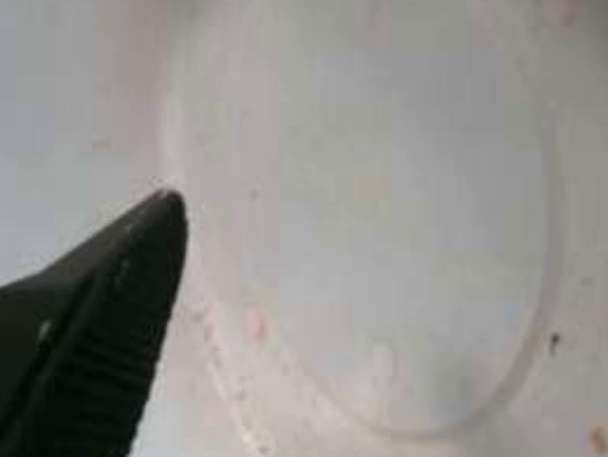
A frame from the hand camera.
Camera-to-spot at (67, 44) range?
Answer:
about 24.9 cm
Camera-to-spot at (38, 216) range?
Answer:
about 25.2 cm
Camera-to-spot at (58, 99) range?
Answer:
about 25.1 cm
